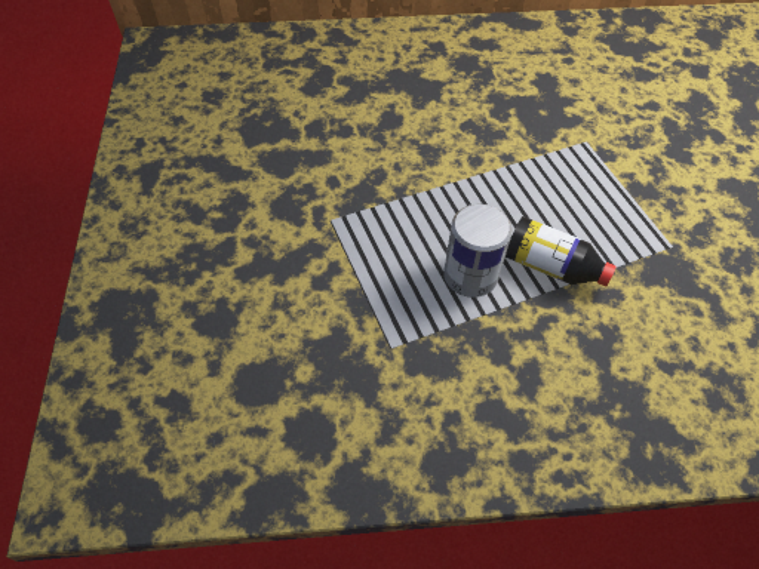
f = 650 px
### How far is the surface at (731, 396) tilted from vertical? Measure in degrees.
90

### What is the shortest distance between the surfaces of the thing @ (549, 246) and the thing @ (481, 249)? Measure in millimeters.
11

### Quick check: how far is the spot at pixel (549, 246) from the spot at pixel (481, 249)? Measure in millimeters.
120

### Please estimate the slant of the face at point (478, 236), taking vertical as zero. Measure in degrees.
90

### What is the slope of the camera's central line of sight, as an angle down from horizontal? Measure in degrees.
56

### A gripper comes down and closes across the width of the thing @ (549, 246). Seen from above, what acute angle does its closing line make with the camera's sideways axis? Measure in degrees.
62

